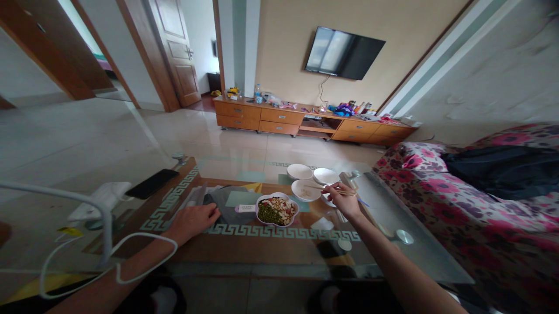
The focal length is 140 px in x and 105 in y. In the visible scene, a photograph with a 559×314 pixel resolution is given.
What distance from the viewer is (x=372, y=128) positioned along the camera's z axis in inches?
73.21

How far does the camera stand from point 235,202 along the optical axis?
499 millimetres

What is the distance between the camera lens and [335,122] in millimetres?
2214

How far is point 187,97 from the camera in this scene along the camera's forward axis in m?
2.446

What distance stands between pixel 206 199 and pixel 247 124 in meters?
1.360

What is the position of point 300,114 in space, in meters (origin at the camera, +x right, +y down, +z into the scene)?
(0.287, -0.690, 1.652)

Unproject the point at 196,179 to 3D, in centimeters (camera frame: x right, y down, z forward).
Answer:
(-53.8, 19.2, 90.9)

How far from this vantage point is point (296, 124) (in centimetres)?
172.6

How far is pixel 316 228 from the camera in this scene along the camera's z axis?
76.3 cm

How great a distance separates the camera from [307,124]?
77.31 inches

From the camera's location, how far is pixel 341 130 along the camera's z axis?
1859mm

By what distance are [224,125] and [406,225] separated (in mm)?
2187

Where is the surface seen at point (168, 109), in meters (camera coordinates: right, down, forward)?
(-1.745, -1.034, 2.174)

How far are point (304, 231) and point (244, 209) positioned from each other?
0.216 metres

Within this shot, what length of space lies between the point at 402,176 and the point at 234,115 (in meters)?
1.823

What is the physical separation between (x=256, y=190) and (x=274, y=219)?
1.539ft

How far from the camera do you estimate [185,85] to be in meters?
2.218
